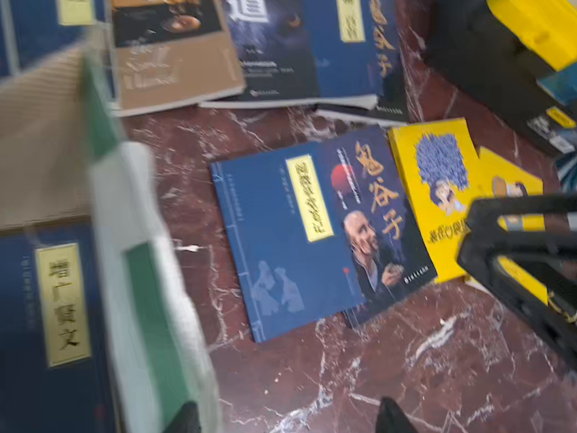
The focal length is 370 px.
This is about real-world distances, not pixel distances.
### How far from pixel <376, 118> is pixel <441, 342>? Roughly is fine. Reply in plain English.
From pixel <441, 342> to pixel <376, 118> it is 30 cm.

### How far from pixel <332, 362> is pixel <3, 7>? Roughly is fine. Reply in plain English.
From pixel <3, 7> to pixel <332, 362> it is 47 cm.

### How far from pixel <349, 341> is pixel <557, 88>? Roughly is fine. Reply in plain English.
From pixel <557, 88> to pixel <349, 341> it is 46 cm.

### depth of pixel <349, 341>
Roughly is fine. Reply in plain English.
Seen from the camera, pixel <349, 341> lies at a depth of 45 cm.

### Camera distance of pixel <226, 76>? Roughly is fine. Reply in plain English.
The camera's distance to pixel <226, 76> comes out to 40 cm.

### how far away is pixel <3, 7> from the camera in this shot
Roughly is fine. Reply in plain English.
From the lens, pixel <3, 7> is about 33 cm away.

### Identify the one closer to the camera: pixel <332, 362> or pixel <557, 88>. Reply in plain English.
From the camera's viewpoint, the closer of pixel <332, 362> and pixel <557, 88> is pixel <332, 362>.

